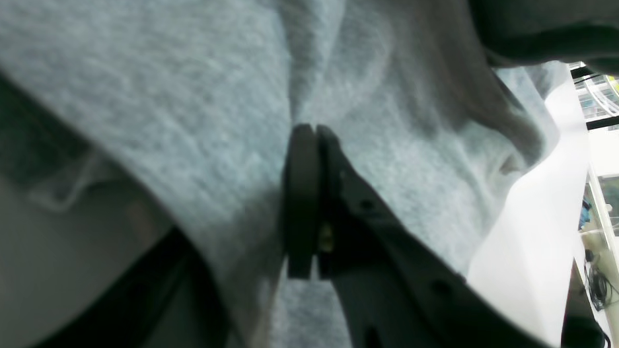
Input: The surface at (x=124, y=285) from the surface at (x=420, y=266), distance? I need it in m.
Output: Roughly 0.055 m in a straight line.
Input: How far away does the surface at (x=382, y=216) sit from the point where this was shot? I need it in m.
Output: Depth: 0.083 m.
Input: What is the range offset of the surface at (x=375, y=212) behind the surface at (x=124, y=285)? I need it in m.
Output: By about 0.021 m.
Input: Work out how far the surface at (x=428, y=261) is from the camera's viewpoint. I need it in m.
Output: Its depth is about 0.070 m.
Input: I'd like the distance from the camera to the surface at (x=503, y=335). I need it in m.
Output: The depth is 0.056 m.
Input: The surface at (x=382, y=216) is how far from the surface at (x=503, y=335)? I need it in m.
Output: It comes to 0.034 m.
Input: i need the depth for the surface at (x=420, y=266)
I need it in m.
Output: Depth: 0.068 m.
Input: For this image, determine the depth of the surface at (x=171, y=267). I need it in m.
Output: About 0.068 m.
